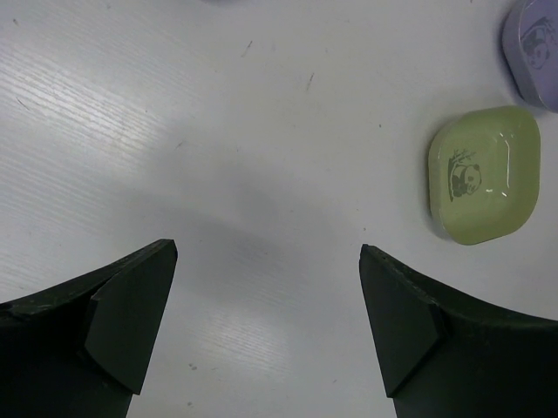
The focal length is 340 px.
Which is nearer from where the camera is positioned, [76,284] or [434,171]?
[76,284]

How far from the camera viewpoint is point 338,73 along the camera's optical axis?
32.8 cm

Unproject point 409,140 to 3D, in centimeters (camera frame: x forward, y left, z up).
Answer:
(36.7, -14.0, 7.7)

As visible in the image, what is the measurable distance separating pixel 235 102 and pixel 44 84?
146 mm

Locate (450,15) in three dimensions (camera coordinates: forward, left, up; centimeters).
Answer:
(35.9, -18.2, 20.9)

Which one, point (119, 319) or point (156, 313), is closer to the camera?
point (119, 319)

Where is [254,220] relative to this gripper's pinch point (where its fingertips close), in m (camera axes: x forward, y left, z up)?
(0.176, 0.017, 0.009)

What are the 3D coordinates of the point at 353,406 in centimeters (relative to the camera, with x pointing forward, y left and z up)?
(40.3, -8.8, -23.0)

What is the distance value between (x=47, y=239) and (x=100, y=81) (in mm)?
133

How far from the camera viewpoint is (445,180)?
1.281ft

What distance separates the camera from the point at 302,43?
31.2 centimetres

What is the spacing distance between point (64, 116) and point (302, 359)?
32.0 centimetres

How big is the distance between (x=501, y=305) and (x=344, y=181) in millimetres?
300

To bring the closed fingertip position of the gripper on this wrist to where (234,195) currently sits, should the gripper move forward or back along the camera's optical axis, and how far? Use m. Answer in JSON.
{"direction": "forward", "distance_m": 0.166}

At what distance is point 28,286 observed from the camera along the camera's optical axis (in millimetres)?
273

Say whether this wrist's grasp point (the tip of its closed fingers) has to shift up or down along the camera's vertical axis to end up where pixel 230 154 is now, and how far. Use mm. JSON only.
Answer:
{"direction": "up", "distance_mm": 69}

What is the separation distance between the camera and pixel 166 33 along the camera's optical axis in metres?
0.276

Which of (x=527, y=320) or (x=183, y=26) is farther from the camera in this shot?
(x=183, y=26)

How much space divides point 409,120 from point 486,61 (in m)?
0.122

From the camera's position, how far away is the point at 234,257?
32.5 centimetres

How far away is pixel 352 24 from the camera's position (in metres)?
0.324

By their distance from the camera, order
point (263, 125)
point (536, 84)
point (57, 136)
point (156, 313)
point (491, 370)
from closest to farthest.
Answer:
point (491, 370), point (156, 313), point (57, 136), point (263, 125), point (536, 84)

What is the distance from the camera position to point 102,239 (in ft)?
0.936

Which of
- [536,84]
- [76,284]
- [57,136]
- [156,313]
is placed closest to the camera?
[76,284]

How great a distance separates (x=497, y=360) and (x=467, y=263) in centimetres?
42.1

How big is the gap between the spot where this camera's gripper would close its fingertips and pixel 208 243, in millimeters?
176

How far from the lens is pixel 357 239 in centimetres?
36.6
